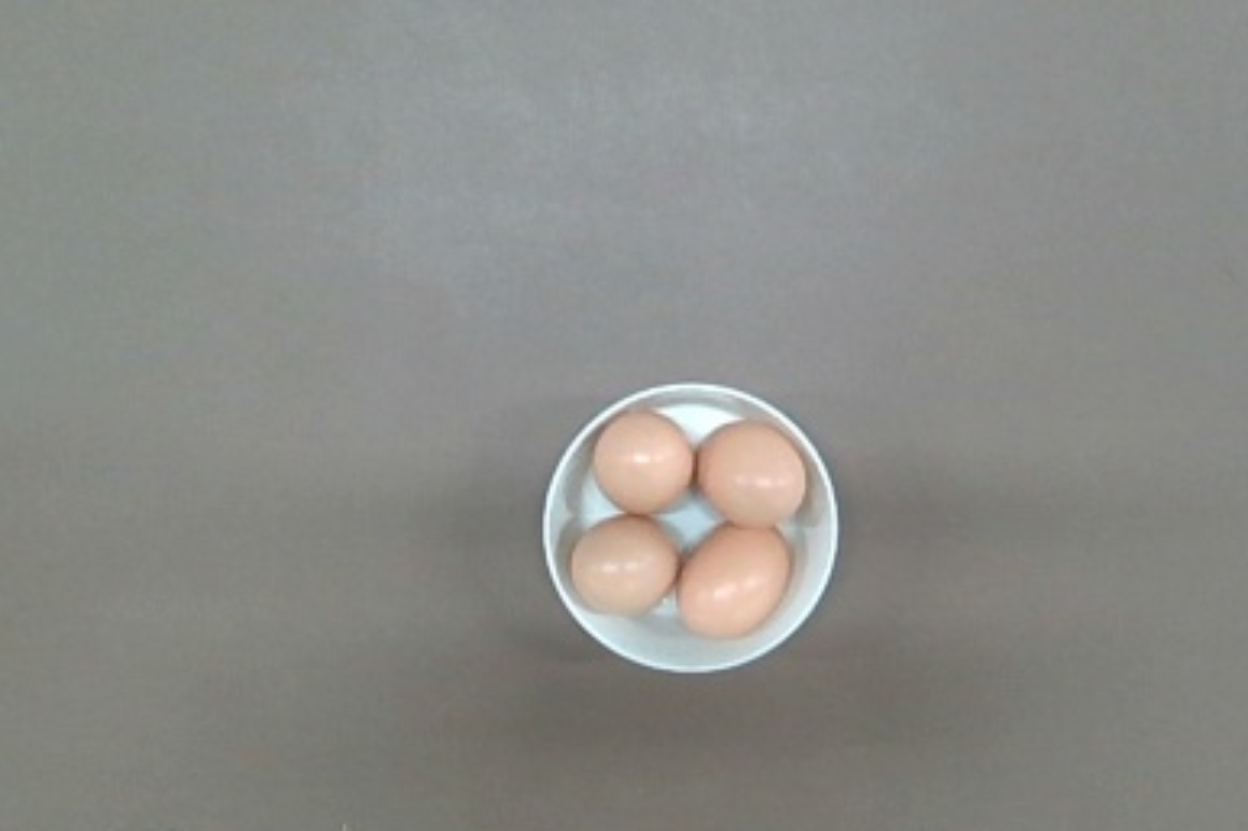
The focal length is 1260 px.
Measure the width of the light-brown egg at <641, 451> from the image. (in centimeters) 4.0 centimeters
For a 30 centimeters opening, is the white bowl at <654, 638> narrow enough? Yes
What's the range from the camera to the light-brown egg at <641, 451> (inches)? 19.6 inches
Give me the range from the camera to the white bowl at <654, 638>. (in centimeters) 52.0 centimeters
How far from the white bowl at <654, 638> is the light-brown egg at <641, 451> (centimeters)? 8.2 centimeters
